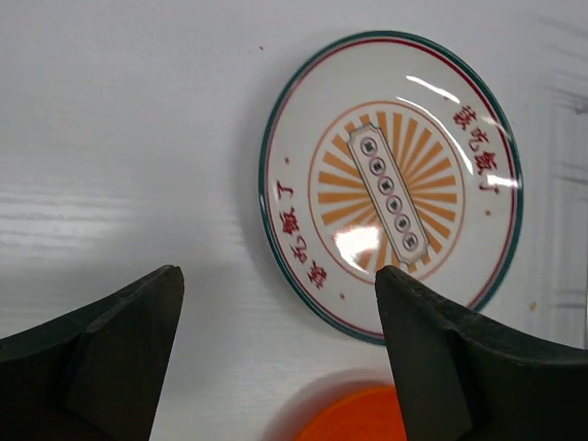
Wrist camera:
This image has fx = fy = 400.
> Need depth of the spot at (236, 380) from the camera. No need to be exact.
23 cm
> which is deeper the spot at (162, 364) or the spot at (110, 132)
the spot at (110, 132)
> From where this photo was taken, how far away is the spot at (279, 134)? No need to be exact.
24 cm
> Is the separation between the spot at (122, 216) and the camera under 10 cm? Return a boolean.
false
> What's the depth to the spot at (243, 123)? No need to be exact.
24 cm
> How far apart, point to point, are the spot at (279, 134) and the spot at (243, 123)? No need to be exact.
2 cm
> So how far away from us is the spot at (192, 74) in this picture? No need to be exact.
23 cm
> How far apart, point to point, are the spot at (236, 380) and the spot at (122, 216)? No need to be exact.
11 cm
